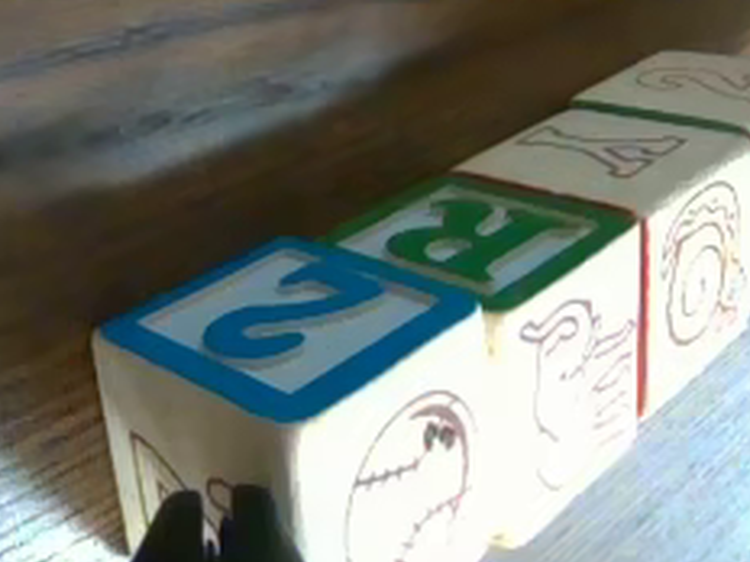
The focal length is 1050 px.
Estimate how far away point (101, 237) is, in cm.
10.9
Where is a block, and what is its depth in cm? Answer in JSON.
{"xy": [535, 250], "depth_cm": 12.0}
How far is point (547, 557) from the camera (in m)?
0.189
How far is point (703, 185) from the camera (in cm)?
13.4
